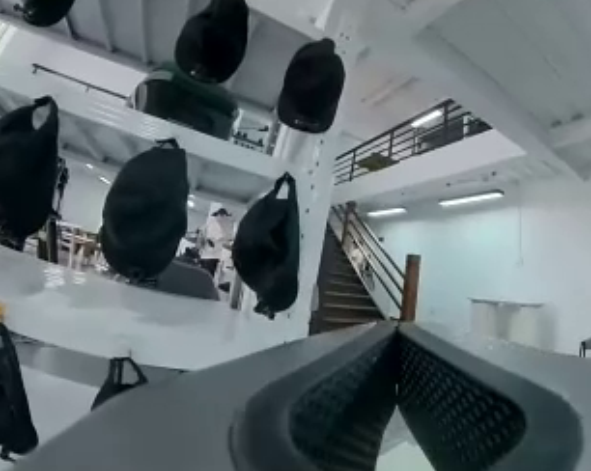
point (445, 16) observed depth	1.32 m
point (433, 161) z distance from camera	3.62 m
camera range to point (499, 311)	3.24 m
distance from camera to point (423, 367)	0.09 m
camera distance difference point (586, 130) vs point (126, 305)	0.88 m
